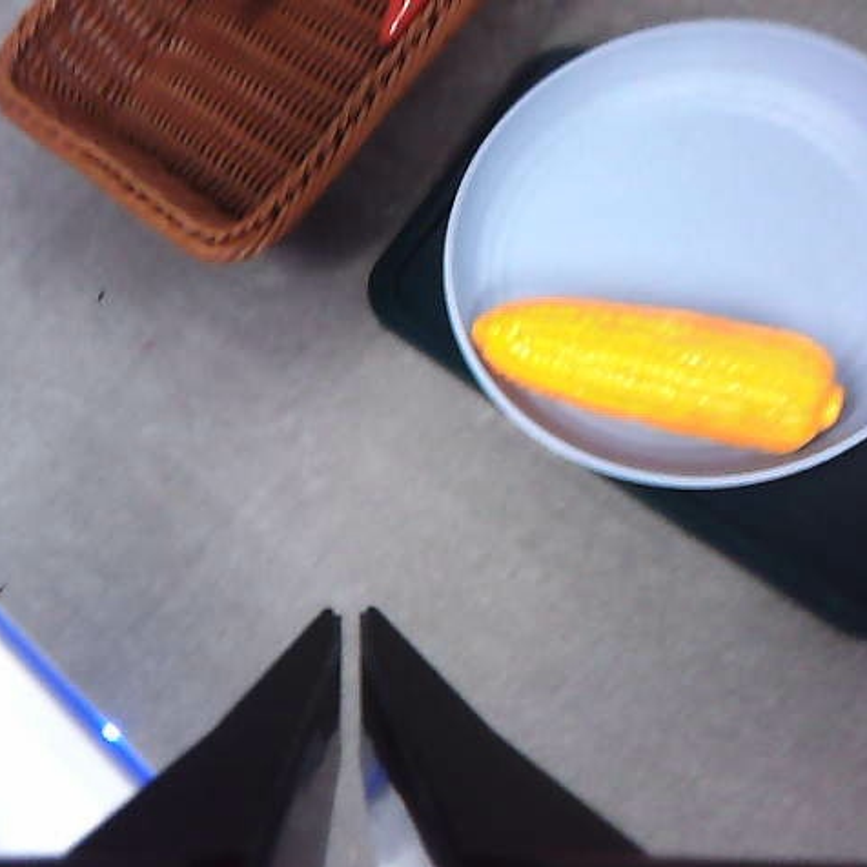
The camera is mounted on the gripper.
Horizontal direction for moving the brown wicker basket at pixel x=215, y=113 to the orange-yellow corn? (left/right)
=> right
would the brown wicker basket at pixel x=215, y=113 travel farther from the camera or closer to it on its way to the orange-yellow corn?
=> closer
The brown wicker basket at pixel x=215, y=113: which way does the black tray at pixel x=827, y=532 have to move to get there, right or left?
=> left
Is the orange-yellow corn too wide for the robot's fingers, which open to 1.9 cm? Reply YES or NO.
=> YES
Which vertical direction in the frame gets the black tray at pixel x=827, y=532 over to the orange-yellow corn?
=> up
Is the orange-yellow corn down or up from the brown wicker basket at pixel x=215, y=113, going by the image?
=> down
